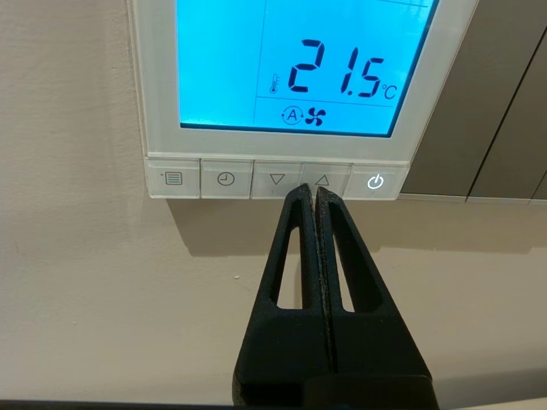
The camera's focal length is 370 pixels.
**how far is it the spot at pixel (84, 294) to the buttons at (277, 180)
Use inches. Use a full sentence.**
The distance of the spot at pixel (84, 294) from the buttons at (277, 180) is about 4.2 inches.

**how far is it the spot at pixel (532, 247) to the spot at pixel (500, 370)
Use inches. Use a full sentence.**
The distance of the spot at pixel (532, 247) from the spot at pixel (500, 370) is about 5.7 inches.

**how far is it the spot at pixel (442, 248) to the spot at pixel (463, 150)
Use inches. Use a full sentence.**
The distance of the spot at pixel (442, 248) from the spot at pixel (463, 150) is about 2.8 inches.

**how far is it the spot at pixel (425, 152) to the spot at pixel (167, 120)
Use inches. Use a full sentence.**
The distance of the spot at pixel (425, 152) from the spot at pixel (167, 120) is about 3.4 inches.

**Let me know the depth of the buttons at (277, 180). Use inches. Tell me briefly.**
The buttons at (277, 180) are at a depth of 4.8 inches.

